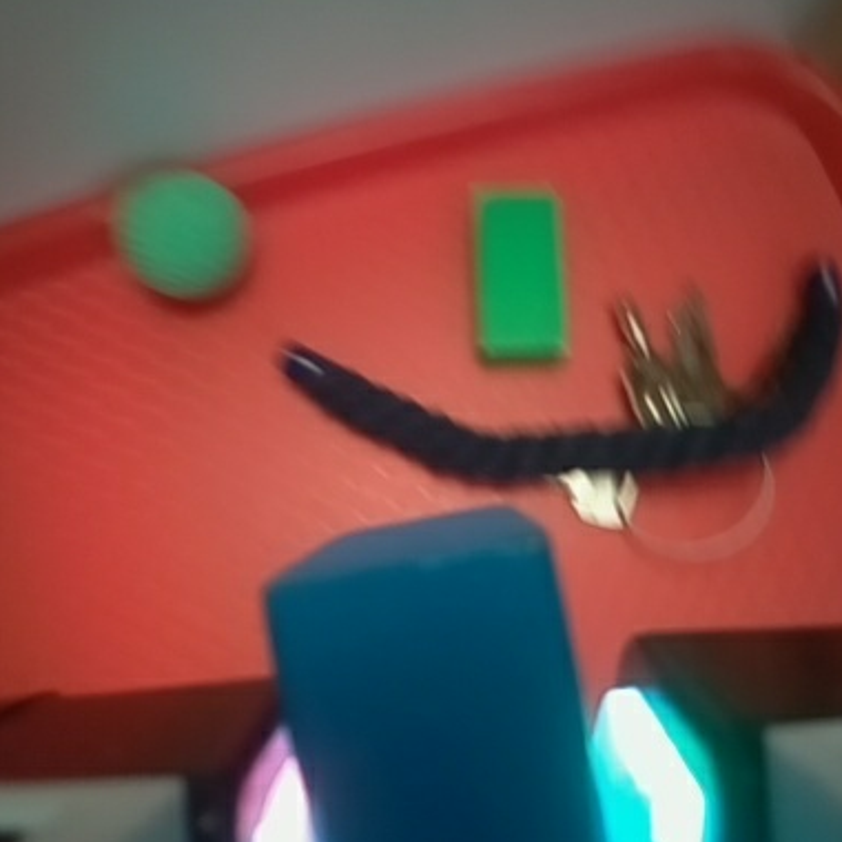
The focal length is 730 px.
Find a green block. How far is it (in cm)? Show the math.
Pixel: (521, 311)
Edges: (521, 193), (521, 360)
Size in pixels = 360 - 193 = 167 px
True size ≈ 6.1 cm
Distance = focal length * true size / size in pixels = 730 * 6.1 / 167 = 26.7 cm
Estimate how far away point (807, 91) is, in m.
0.27
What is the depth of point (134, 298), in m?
0.26
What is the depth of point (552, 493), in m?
0.25
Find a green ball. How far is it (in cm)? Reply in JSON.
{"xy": [182, 227], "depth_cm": 23.6}
